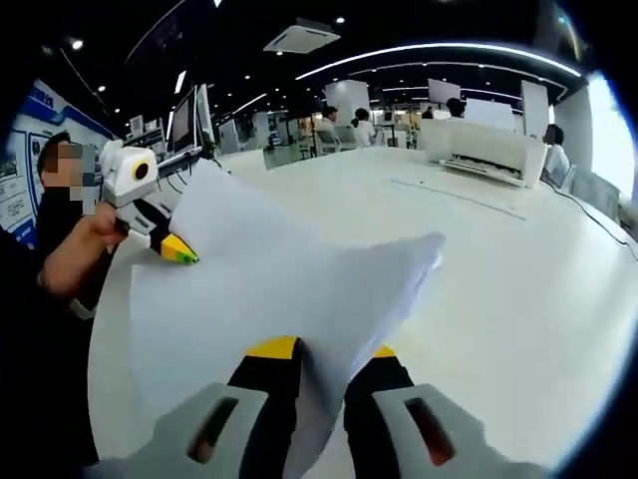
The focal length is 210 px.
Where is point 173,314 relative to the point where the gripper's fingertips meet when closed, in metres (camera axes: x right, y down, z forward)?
(-0.143, 0.010, 0.020)

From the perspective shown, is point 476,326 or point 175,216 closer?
point 476,326

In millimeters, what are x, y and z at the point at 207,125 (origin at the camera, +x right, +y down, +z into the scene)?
(-1783, -1865, 2609)

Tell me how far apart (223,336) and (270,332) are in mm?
37

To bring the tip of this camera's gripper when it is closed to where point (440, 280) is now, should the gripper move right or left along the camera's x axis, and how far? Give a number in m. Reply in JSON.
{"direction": "right", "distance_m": 0.088}

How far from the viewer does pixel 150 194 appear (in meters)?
0.211

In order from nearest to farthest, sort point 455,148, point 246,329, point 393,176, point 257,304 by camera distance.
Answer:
point 246,329
point 257,304
point 393,176
point 455,148

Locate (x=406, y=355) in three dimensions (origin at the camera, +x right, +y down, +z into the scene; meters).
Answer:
(0.051, 0.067, 0.104)

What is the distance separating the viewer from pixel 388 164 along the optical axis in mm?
573

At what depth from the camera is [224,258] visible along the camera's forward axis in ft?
0.692

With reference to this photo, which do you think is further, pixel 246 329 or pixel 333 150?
pixel 333 150

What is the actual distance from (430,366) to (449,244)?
0.142 m

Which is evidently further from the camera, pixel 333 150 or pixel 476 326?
pixel 333 150

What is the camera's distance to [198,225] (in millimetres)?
210

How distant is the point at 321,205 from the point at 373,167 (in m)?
0.308

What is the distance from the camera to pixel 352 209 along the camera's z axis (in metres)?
0.301

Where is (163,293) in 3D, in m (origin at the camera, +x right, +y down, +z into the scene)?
(-0.165, 0.054, 0.173)

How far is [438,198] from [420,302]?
247 millimetres

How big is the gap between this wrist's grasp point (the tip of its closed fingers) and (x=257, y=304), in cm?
6.6

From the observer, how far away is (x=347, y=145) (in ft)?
9.418

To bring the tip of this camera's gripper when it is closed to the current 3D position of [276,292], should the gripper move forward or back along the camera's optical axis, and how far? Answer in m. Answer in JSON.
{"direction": "forward", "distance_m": 0.034}

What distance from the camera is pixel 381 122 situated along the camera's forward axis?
2823 mm

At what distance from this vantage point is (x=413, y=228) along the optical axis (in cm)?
23.3

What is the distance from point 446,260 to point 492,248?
7.3 centimetres

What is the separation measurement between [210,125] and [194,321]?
3555mm

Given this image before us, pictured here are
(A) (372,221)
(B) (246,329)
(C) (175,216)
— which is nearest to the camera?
(B) (246,329)

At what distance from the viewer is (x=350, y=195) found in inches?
14.00
